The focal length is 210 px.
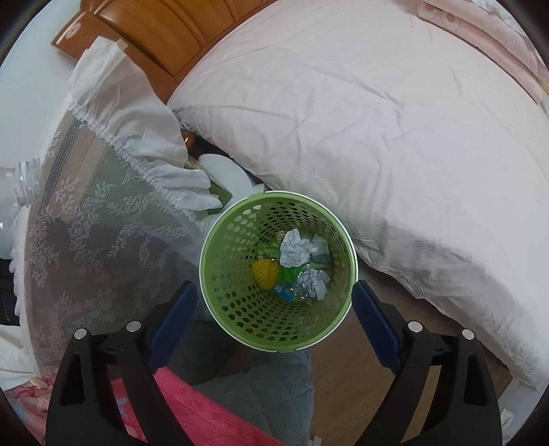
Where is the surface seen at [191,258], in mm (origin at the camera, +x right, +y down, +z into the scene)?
(-197, 79, 481)

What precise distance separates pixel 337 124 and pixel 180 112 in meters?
0.446

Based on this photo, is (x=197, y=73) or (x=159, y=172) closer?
(x=159, y=172)

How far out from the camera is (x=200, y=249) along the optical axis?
1.411ft

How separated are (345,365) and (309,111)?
0.901 metres

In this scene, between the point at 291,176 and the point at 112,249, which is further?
the point at 291,176

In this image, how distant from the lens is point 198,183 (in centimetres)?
31.3

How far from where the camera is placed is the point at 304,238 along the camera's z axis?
0.554 m

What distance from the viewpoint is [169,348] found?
2.81 inches

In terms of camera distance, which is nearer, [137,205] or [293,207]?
[137,205]

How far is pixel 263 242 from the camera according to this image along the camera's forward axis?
0.549 meters

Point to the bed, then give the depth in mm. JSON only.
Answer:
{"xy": [377, 120], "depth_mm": 339}

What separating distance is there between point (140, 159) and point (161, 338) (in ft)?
0.816

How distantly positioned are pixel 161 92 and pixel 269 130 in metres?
0.447

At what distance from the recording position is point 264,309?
0.453 metres

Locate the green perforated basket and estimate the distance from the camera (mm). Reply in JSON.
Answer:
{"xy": [220, 271], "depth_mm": 401}

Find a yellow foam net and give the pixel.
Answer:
[264,273]

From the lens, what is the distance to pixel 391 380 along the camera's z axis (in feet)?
2.041

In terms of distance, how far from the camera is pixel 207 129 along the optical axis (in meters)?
0.485

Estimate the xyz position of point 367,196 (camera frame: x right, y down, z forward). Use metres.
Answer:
(0.159, -0.049, 0.332)

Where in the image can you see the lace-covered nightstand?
[103,240]
